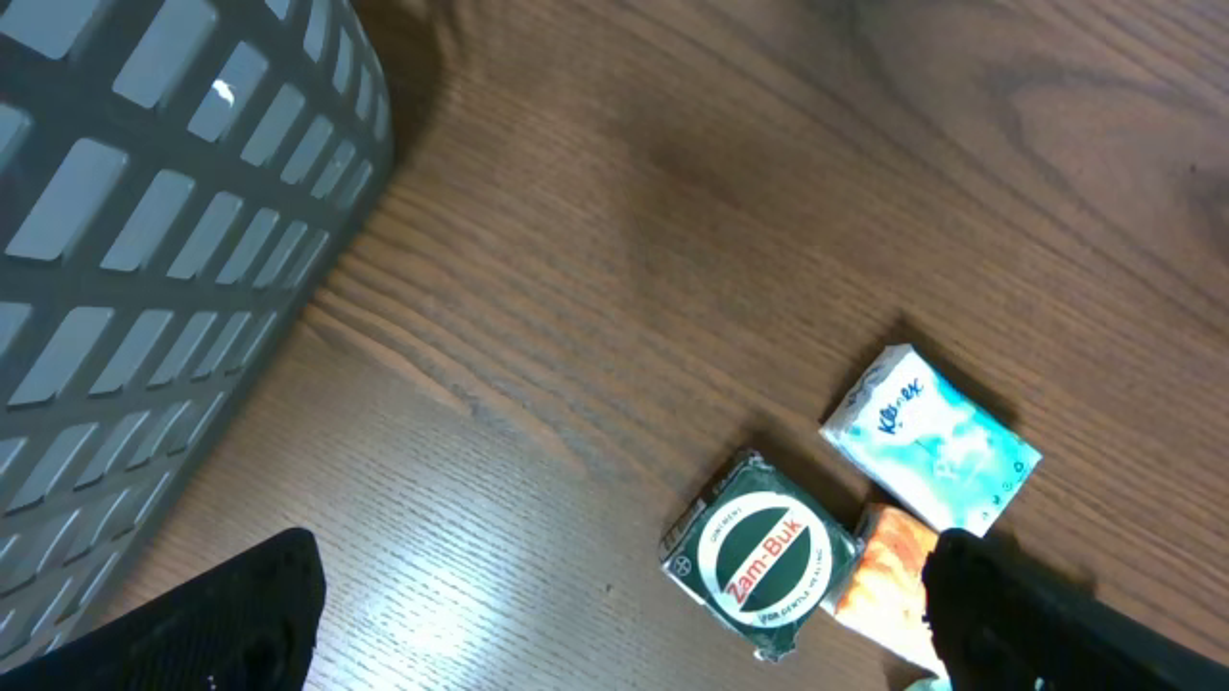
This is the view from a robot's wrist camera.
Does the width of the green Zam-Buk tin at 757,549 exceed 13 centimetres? No
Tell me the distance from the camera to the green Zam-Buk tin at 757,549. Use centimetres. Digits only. 26.1
